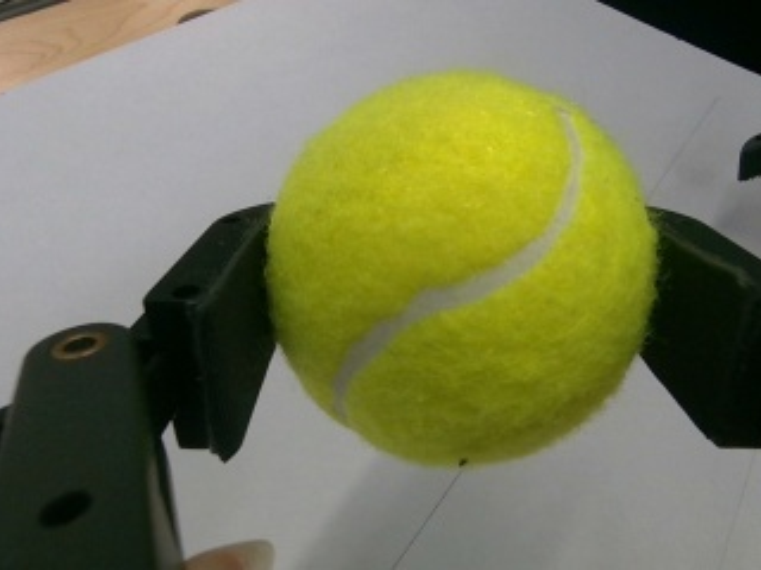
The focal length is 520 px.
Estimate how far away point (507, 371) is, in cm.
7.5
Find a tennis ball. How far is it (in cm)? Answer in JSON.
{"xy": [462, 269], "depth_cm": 7.3}
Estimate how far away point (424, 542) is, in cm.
17.3
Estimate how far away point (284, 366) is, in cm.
20.1
